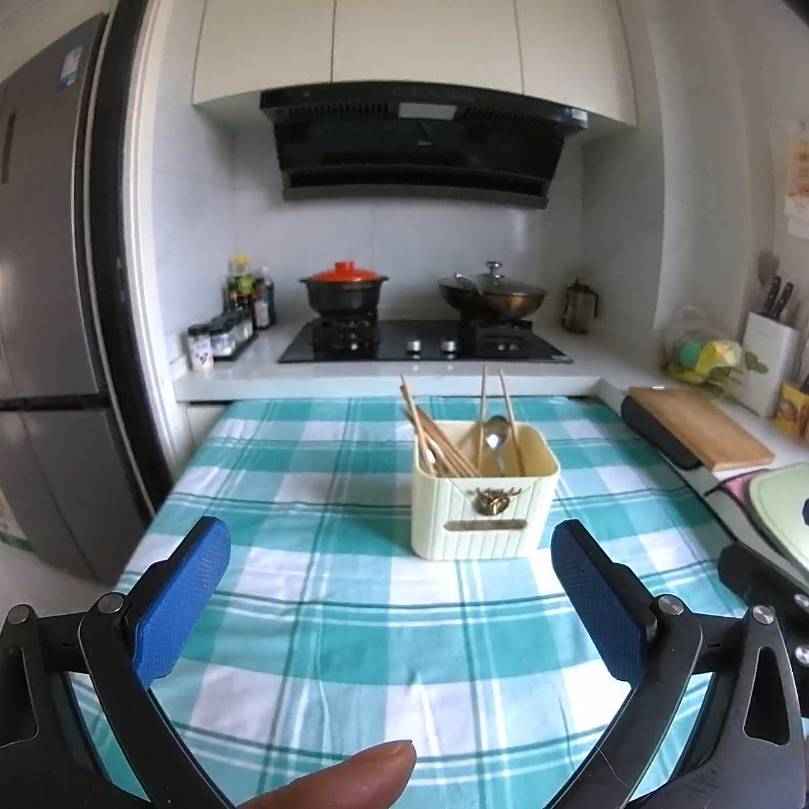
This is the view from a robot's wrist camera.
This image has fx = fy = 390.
At its longest, the red-lidded pot located at (345, 287) measures roughly 22.1cm.
Measured from the camera, the cream ribbed plastic utensil box located at (448, 523) is 41.1cm away.
Of the red-lidded pot located at (345, 287) and the wooden chopstick located at (510, 414), the one nearer the lens is the wooden chopstick.
Judging by eye, the black hob located at (361, 338) is 104.1cm from the camera.
